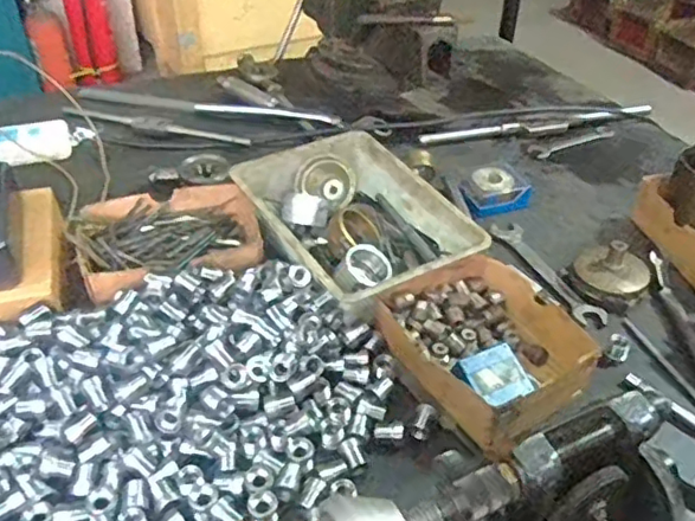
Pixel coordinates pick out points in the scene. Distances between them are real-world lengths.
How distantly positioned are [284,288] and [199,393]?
13.8 centimetres

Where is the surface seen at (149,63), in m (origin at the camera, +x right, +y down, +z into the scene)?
(-0.718, -0.717, 2.450)

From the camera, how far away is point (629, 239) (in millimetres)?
757

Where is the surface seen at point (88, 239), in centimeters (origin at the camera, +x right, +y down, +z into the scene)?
(-25.8, -2.1, 67.4)

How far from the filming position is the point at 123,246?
679mm

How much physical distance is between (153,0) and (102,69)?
12.52 inches

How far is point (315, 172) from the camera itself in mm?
768

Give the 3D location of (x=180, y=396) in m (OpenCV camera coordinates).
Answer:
(-0.131, 0.107, 0.531)

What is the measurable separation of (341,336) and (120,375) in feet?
0.618

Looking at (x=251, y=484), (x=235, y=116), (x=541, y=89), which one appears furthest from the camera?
(x=541, y=89)

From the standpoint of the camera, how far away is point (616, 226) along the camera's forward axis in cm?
77.6

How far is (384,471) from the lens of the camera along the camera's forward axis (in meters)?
0.534

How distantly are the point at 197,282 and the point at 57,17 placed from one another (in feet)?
6.433

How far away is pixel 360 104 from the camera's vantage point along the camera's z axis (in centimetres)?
105.7

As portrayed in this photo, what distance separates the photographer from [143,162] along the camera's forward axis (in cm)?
86.0

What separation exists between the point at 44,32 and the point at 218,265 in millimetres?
1945

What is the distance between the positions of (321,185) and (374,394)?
0.299m

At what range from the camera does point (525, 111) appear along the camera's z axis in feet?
3.209

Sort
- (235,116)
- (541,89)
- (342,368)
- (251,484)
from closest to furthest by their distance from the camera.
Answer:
(251,484), (342,368), (235,116), (541,89)

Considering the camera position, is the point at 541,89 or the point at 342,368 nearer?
the point at 342,368

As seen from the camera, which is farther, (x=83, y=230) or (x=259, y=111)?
(x=259, y=111)

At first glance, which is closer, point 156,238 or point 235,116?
point 156,238

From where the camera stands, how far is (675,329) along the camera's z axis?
25.21 inches
